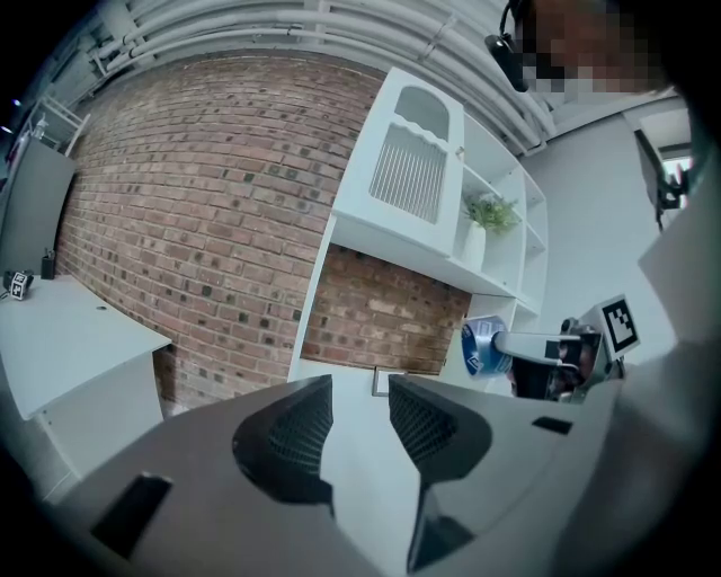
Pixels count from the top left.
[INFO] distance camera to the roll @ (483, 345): 0.18 m
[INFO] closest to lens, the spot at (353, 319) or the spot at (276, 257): The spot at (276, 257)
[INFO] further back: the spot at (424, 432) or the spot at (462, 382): The spot at (462, 382)
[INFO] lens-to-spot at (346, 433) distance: 0.57 m
